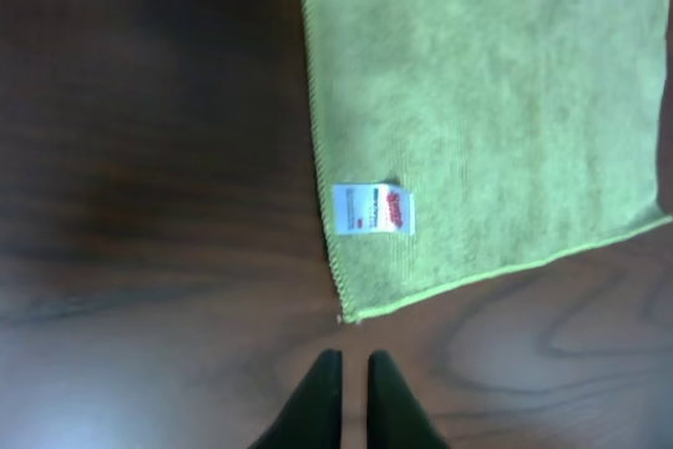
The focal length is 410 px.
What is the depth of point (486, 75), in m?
0.214
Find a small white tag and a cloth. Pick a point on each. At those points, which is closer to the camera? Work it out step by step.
Small white tag: pixel (375, 207), depth ≈ 18.0 cm
Cloth: pixel (486, 99), depth ≈ 21.5 cm
Comparison: 18.0 < 21.5
Answer: small white tag
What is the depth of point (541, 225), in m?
0.249
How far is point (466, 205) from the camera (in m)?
0.213
